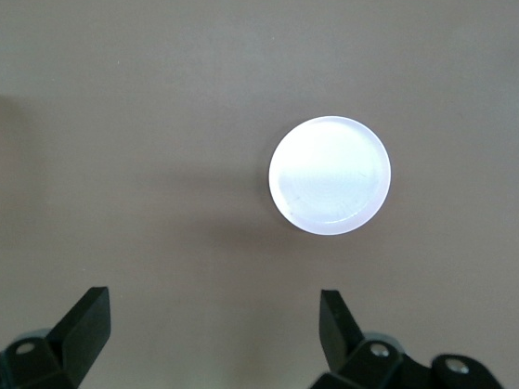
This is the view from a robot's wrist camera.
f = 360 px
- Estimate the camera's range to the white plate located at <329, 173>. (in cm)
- Approx. 56.3 cm.
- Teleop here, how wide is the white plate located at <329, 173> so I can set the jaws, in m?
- Approx. 0.185 m.
